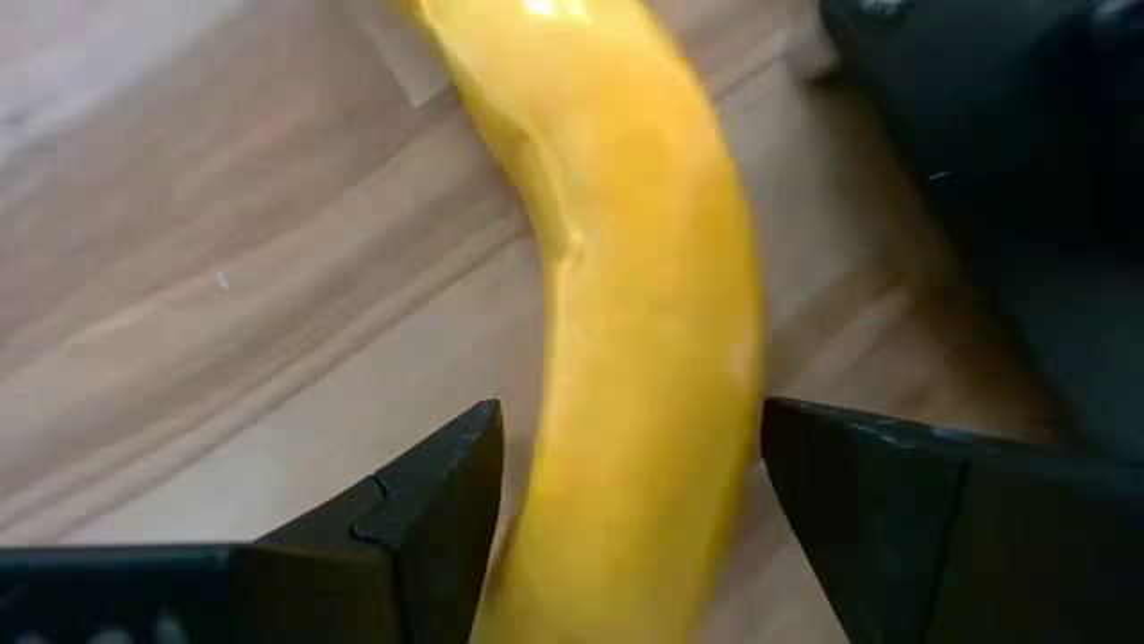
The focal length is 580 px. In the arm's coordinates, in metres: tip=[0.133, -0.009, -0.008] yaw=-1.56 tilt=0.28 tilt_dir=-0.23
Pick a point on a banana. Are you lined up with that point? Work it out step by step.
Banana: pixel (635, 322)
Going straight down, the gripper lands at: (639, 422)
Gap right in the picture ≈ -0.004 m
Gap up in the picture ≈ 0.021 m
Picture right, in the arm's axes = (cos(yaw), sin(yaw)) = (cos(-1.56), sin(-1.56)) = (0.011, -1.000)
Picture up, in the arm's axes = (-sin(yaw), cos(yaw)) = (1.000, 0.011)
Move = gap right × picture right + gap up × picture up = -0.004 × (0.011, -1.000) + 0.021 × (1.000, 0.011) = (0.021, 0.004) m
Target = tip + move = (0.133, -0.009) + (0.021, 0.004) = (0.154, -0.005) m
Length of the move = √(0.021² + 0.004²) = 0.021 m
Lined up (within 0.02 m)? 0.021 ≥ 0.02, so no
